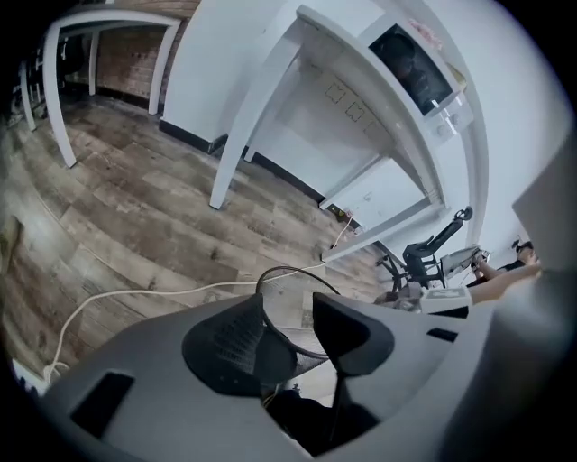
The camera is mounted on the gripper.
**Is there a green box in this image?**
No

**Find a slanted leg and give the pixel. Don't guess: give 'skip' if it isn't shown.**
x=239, y=145

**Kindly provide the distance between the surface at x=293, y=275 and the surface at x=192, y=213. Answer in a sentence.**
It's about 58.1 centimetres.

